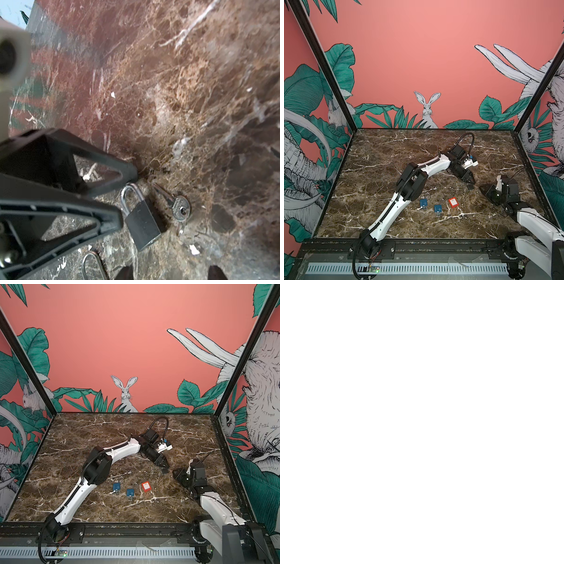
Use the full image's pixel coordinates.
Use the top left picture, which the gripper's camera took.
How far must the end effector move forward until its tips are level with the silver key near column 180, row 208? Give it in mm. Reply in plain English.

Approximately 51 millimetres.

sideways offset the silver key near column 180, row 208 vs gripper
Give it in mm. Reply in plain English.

I'd say 10 millimetres to the right.

